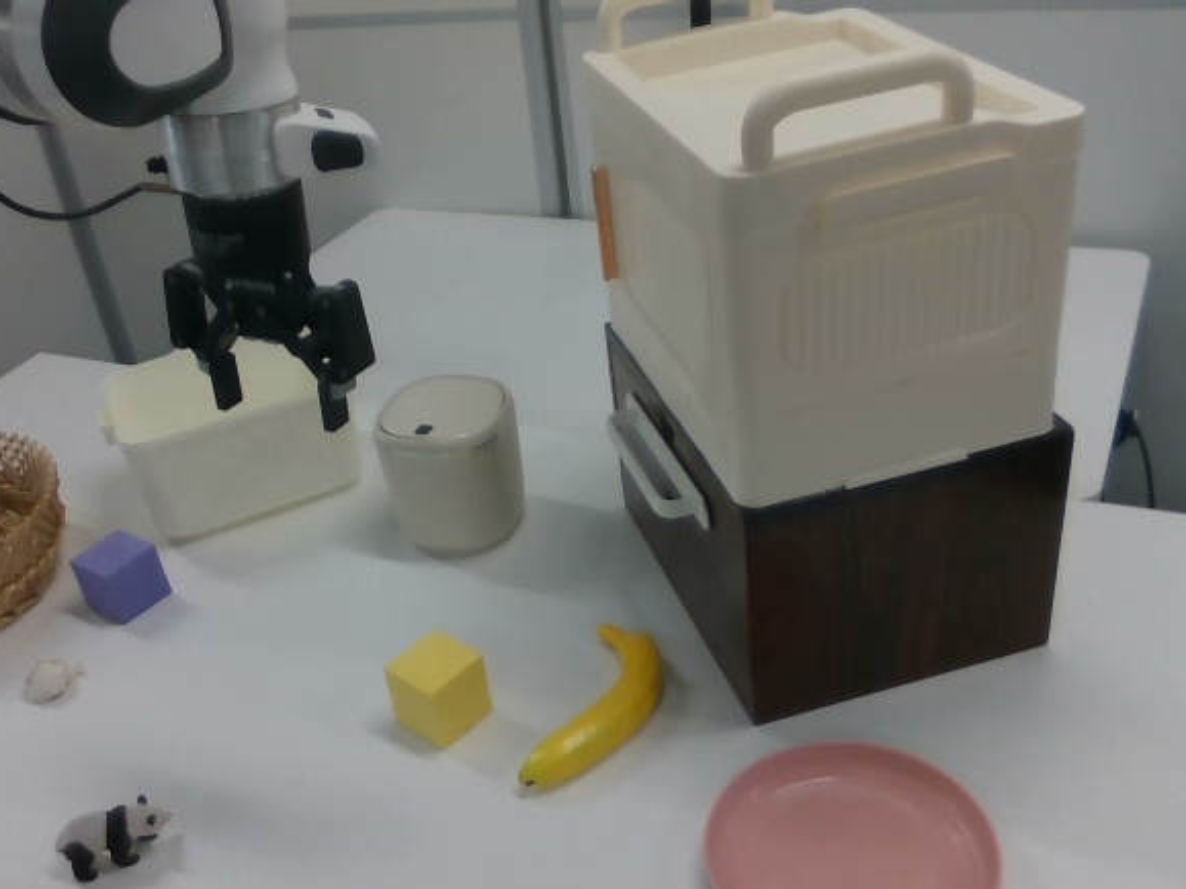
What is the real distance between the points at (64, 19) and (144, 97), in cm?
5.3
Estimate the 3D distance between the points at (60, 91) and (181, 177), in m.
0.117
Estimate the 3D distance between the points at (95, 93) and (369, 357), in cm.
24.4
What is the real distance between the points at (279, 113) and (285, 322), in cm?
13.3
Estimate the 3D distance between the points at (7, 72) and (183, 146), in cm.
11.1
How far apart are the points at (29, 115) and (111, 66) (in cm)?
7.8
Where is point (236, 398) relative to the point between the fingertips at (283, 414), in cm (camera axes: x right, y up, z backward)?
-3.7, 1.3, -1.9
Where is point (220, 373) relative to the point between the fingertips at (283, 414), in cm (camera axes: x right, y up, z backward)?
-4.4, 2.8, 0.1
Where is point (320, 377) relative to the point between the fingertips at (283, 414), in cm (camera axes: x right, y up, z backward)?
3.4, 2.1, 5.1
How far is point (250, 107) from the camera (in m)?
0.732
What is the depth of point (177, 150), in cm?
74.0
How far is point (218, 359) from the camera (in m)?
0.864
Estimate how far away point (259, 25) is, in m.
0.713
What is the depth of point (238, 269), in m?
0.776
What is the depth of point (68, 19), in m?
0.620
